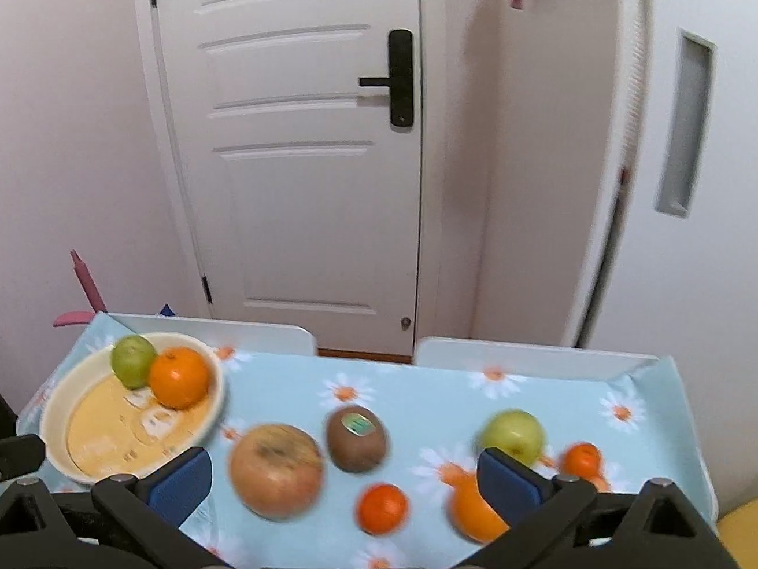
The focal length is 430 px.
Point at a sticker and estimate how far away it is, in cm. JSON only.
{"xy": [355, 422], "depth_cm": 34.7}
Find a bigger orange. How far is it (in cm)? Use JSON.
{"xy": [474, 512], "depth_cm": 27.7}
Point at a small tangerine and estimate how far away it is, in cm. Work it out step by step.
Position in the image: (382, 507)
Edge pixels: (356, 509), (409, 509)
Apparent size = 409 - 356 = 53 px
Physical size: about 3.8 cm
Distance = focal length * physical size / apparent size = 430 * 3.8 / 53 = 30.8 cm
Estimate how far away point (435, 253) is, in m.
1.30
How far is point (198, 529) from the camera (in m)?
0.31
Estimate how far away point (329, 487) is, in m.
0.34
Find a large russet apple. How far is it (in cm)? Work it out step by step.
Position in the image: (276, 470)
Edge pixels: (228, 472), (324, 472)
Apparent size = 324 - 228 = 96 px
Physical size: about 6.9 cm
Distance = focal length * physical size / apparent size = 430 * 6.9 / 96 = 30.9 cm
